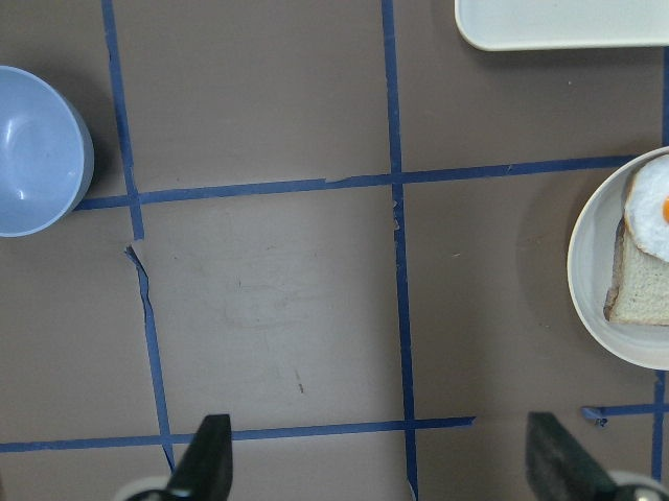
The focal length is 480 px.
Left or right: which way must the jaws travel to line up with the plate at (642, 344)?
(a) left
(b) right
(b) right

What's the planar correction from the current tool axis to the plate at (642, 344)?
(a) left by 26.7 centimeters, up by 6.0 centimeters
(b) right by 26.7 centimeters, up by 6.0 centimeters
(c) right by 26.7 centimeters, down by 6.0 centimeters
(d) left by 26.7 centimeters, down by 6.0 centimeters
(c) right by 26.7 centimeters, down by 6.0 centimeters

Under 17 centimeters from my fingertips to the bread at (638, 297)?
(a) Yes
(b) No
(b) No

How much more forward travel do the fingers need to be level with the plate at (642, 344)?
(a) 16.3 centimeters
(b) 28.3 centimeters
(b) 28.3 centimeters

